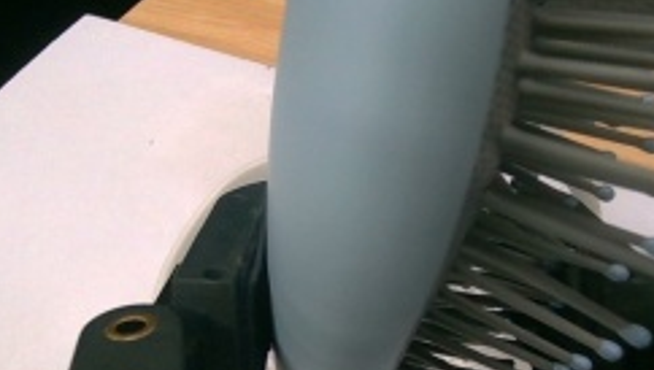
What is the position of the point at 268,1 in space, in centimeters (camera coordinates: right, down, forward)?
(-4.5, -14.3, 46.7)

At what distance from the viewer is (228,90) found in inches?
14.83

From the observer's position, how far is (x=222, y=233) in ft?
0.292

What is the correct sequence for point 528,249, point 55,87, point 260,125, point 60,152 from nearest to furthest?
point 528,249
point 260,125
point 60,152
point 55,87

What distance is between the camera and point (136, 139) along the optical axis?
368mm

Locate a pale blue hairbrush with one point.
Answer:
(387,149)

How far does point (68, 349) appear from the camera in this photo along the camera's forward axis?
11.00 inches

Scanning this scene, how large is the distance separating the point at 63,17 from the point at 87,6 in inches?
2.30

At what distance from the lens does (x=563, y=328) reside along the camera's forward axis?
0.076 meters

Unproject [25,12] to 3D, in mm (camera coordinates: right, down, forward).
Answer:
(-519, -298, 1041)

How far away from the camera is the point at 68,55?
451mm

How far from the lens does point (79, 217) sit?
336 mm

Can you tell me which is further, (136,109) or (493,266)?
(136,109)

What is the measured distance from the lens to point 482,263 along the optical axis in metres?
0.078

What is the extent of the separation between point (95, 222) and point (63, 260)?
2.7 centimetres

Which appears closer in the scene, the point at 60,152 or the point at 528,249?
the point at 528,249

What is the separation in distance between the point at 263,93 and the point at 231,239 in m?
0.289

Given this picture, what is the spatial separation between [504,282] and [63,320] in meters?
0.269
